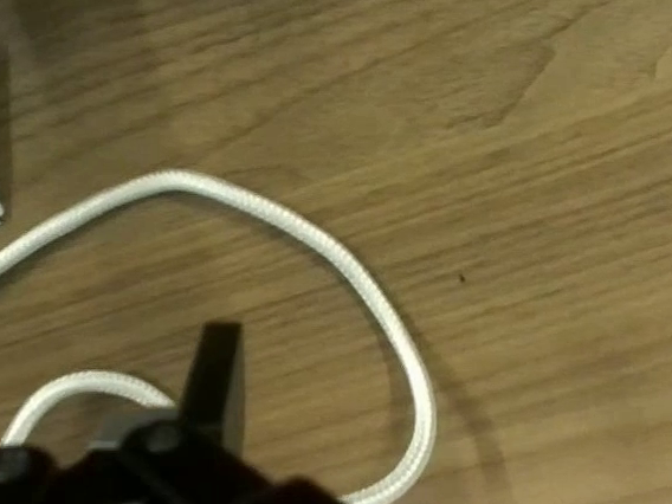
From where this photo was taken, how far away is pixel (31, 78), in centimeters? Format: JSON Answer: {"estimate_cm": 27}
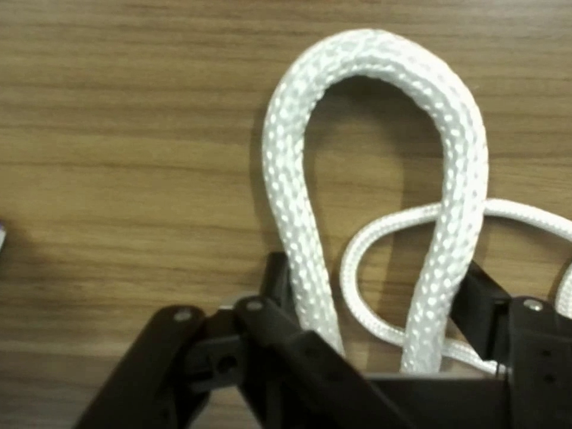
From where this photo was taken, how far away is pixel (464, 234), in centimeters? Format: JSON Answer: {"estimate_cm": 14}
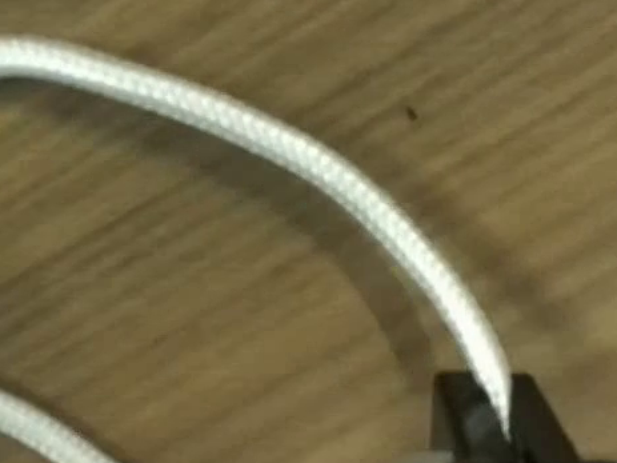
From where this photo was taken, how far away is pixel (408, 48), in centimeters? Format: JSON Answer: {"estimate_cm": 17}
